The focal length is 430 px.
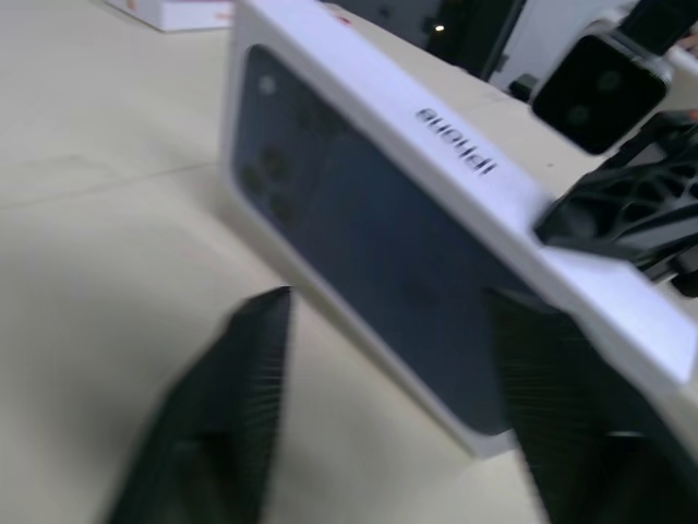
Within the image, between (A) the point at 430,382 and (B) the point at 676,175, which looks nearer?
(B) the point at 676,175

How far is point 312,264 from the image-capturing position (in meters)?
0.209

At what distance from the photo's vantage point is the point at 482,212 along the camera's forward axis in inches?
5.26

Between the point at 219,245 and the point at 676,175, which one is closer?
the point at 676,175

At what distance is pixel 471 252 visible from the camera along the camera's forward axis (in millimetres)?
141

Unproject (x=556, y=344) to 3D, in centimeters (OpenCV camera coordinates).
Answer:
(3.5, 1.4, 7.3)

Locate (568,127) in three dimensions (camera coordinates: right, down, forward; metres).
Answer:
(0.088, -0.055, 0.172)

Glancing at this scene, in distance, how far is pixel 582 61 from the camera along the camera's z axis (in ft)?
0.527

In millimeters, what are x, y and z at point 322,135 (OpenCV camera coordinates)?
(-10, -49, 166)

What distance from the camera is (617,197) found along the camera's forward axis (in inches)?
5.19

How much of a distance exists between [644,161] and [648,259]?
0.114 feet

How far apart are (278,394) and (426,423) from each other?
126mm

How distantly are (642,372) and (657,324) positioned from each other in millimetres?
16

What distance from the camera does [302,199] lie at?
0.626ft

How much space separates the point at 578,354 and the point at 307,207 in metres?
0.139

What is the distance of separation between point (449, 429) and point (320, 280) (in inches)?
3.57

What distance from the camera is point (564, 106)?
6.68 inches

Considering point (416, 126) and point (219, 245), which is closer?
point (416, 126)

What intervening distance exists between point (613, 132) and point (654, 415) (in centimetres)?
13.1

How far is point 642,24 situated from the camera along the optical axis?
15.2 cm

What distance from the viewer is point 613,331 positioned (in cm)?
12.2
